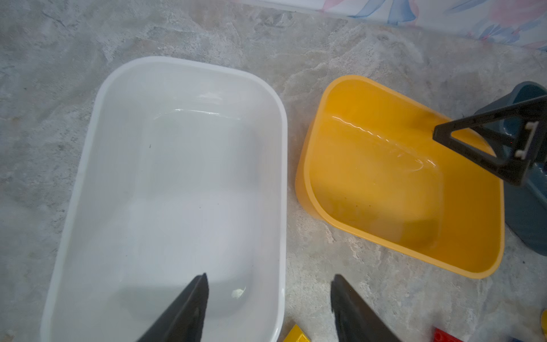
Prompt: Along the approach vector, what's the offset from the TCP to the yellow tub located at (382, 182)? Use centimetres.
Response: 17.3 cm

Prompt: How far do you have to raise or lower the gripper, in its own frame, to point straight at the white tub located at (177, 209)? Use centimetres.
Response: 3.9 cm down

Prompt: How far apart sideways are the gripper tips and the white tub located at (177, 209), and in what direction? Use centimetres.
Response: 9.9 cm left

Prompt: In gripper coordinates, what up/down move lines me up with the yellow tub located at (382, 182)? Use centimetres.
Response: 4.2 cm down

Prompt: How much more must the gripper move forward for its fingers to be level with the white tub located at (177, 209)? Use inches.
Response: 4.5 in

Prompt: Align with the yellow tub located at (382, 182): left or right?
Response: right

